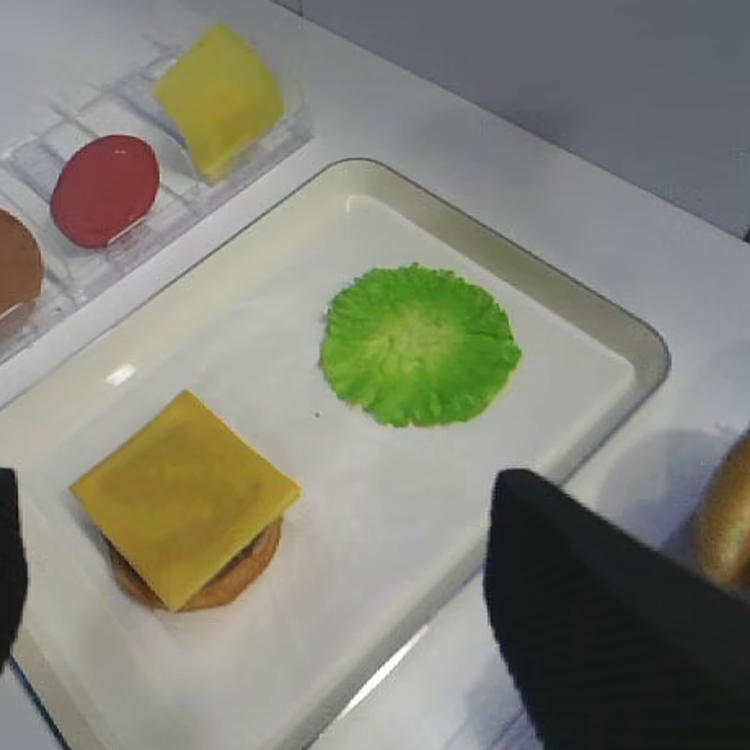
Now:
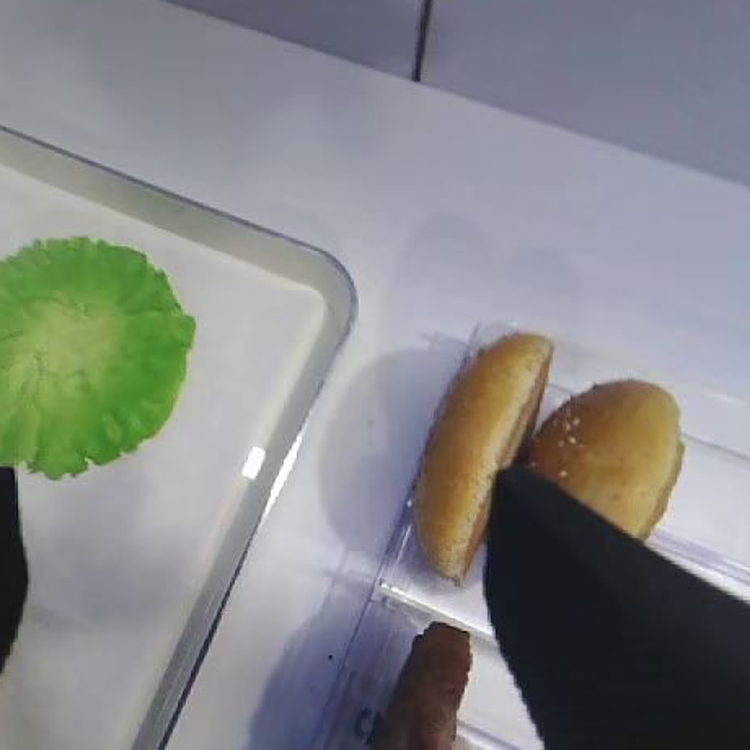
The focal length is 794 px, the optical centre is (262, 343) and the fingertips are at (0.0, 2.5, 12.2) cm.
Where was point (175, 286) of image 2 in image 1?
[511, 324]
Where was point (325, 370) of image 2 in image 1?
[624, 417]
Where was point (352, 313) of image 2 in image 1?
[663, 377]
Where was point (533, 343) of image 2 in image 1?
out of view
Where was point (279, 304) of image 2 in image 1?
[593, 362]
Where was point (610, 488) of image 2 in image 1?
out of view
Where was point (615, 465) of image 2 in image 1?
out of view
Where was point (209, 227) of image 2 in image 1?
[553, 288]
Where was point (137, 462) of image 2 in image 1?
[448, 435]
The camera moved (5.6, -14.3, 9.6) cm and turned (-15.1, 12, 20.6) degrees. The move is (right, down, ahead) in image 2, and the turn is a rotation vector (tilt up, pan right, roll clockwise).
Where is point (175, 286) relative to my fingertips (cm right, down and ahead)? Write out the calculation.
In image 1: (511, 324)
Lens distortion: small
Without the rotation = (511, 324) rotated by (15.1, -12, -20.6) degrees = (288, 58)
Disparity in y = 58 - 286 = -228 px
Pixels from centre = 58 - 343 = -285 px
Depth = (focal length * move down - pixels from centre * move ahead) / disparity = (794 * (-14.3) - (-285) * 9.6) / (-228) = (-11354.2 - (-2736)) / (-228) = -8618.2 / (-228) = 37.8 cm
Right of the camera = (x - centre x) * depth / focal length = (175 - 262) * 37.8 / 794 = -4.1 cm
Down from the camera = (y - centre y) * depth / focal length = (286 - 343) * 37.8 / 794 = -2.7 cm
Offset = (right, down, depth) - fingertips = (-4.1, -2.7, 37.8) - (0.0, 2.5, 12.2) = (-4.1, -5.2, 25.6) cm
Between the fingers? no
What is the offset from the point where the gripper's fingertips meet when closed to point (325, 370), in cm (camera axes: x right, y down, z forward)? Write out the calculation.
In image 1: (624, 417)
Lens distortion: small
Without the rotation = (624, 417) rotated by (15.1, -12, -20.6) degrees = (414, 113)
Disparity in y = 113 - 370 = -257 px
Pixels from centre = 113 - 343 = -230 px
Depth = (focal length * move down - pixels from centre * move ahead) / disparity = (794 * (-14.3) - (-230) * 9.6) / (-257) = (-11354.2 - (-2208)) / (-257) = -9146.2 / (-257) = 35.6 cm
Right of the camera = (x - centre x) * depth / focal length = (325 - 262) * 35.6 / 794 = 2.8 cm
Down from the camera = (y - centre y) * depth / focal length = (370 - 343) * 35.6 / 794 = 1.2 cm
Offset = (right, down, depth) - fingertips = (2.8, 1.2, 35.6) - (0.0, 2.5, 12.2) = (2.8, -1.3, 23.4) cm
Between the fingers? no
